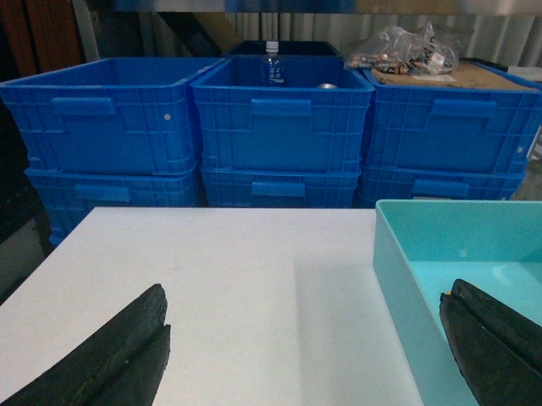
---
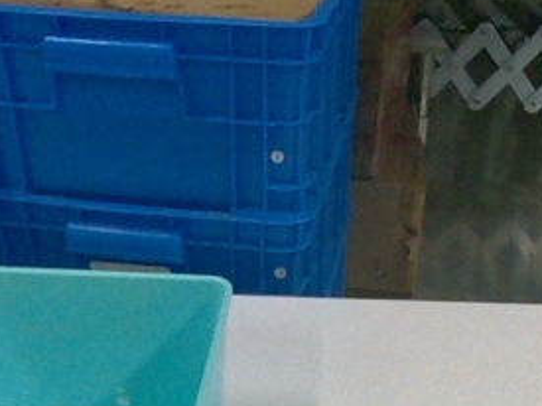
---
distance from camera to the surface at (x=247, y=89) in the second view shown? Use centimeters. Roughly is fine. 63 cm
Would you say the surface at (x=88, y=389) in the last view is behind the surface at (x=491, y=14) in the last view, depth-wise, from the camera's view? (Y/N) N
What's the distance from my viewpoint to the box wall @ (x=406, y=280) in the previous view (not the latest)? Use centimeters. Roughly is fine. 34 cm
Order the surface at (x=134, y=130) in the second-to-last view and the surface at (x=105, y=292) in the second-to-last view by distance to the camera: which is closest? the surface at (x=105, y=292) in the second-to-last view
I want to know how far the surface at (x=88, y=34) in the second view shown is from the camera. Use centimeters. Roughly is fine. 64 cm
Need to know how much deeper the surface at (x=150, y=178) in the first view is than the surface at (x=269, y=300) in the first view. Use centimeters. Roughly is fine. 19 cm
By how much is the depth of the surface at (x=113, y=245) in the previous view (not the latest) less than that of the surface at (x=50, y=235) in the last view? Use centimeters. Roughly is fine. 17 cm
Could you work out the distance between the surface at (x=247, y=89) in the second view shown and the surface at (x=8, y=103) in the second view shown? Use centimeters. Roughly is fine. 20 cm
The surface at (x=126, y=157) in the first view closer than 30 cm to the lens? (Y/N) N
